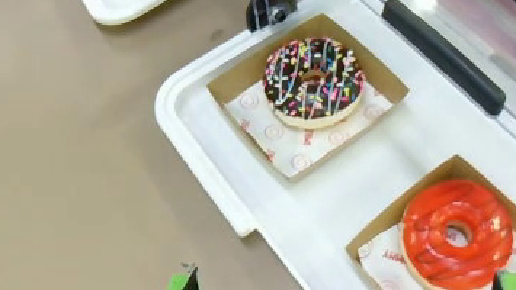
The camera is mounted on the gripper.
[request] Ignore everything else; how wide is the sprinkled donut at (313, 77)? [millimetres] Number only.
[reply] 89
